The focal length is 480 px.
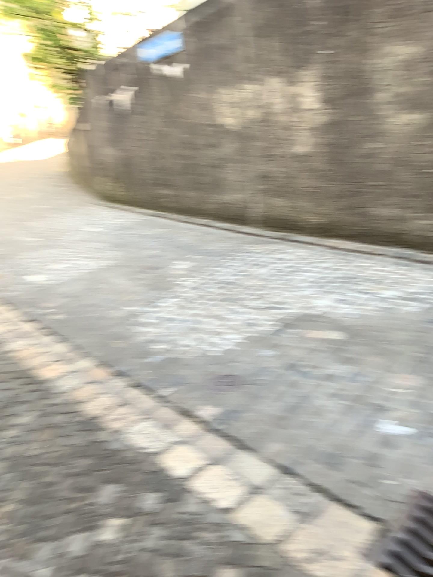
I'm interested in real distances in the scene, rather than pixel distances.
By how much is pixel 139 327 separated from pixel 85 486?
1537 mm

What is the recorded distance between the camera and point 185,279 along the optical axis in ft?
13.4

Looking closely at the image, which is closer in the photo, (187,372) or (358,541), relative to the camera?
(358,541)

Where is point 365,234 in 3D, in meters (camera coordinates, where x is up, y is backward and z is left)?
(0.46, -4.25, -1.31)

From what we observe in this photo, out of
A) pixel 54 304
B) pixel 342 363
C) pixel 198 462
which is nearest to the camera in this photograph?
pixel 198 462

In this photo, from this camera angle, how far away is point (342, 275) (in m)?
3.69

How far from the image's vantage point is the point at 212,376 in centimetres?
257

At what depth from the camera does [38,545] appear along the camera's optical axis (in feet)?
5.48

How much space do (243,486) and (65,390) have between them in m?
1.27

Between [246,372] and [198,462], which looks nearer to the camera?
[198,462]

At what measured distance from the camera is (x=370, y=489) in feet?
5.59

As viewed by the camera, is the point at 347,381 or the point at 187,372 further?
the point at 187,372

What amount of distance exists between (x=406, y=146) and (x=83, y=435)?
3.17m

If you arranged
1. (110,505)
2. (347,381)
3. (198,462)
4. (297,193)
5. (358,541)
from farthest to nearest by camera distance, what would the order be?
(297,193) → (347,381) → (198,462) → (110,505) → (358,541)

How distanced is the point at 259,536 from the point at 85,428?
3.42 ft

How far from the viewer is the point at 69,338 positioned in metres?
3.31

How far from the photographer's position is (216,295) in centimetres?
366

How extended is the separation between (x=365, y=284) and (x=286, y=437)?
177 cm

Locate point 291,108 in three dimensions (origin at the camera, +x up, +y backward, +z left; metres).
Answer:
(1.71, -4.60, -0.70)

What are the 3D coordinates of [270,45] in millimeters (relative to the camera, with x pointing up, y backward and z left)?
(2342, -4652, -516)

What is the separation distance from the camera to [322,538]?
1512mm

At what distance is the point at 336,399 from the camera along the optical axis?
2225 mm

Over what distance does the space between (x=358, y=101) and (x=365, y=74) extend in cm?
21
